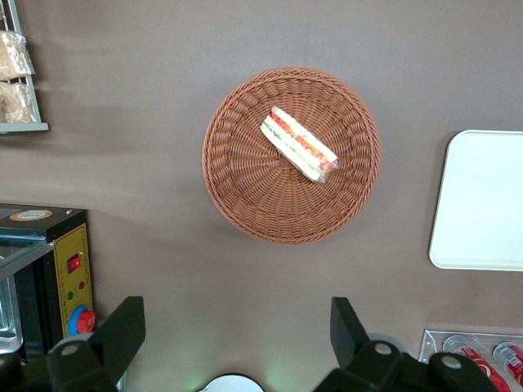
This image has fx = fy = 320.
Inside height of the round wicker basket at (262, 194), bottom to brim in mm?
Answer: 50
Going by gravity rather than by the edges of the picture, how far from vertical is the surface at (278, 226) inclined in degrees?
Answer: 40
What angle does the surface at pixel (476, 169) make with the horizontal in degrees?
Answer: 1
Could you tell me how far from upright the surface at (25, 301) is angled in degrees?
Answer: 85
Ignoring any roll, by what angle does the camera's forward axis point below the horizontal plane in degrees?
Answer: 76
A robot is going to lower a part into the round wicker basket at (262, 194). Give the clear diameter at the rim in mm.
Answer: 273
